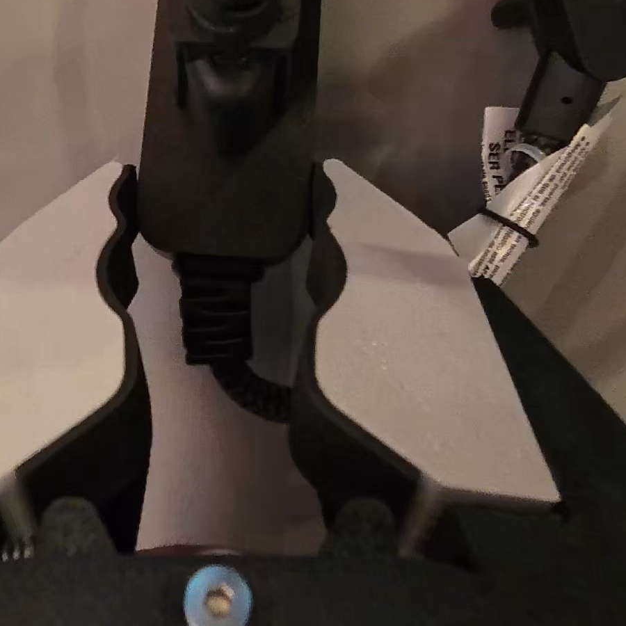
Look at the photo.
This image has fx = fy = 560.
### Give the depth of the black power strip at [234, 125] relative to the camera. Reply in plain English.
The camera is separated from the black power strip at [234, 125] by 4.1 in.

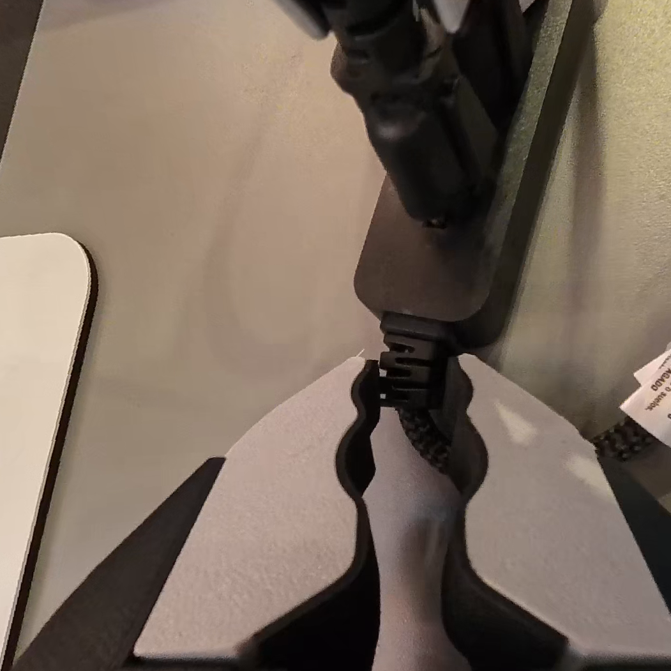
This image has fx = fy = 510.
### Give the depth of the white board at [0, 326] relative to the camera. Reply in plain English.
The camera is separated from the white board at [0, 326] by 9.5 in.

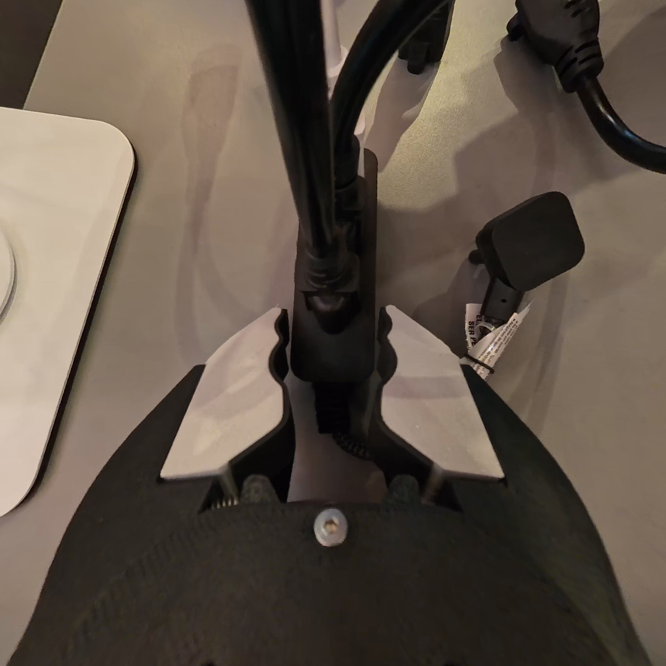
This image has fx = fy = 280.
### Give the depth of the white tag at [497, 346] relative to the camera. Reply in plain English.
The camera is separated from the white tag at [497, 346] by 5.0 in.

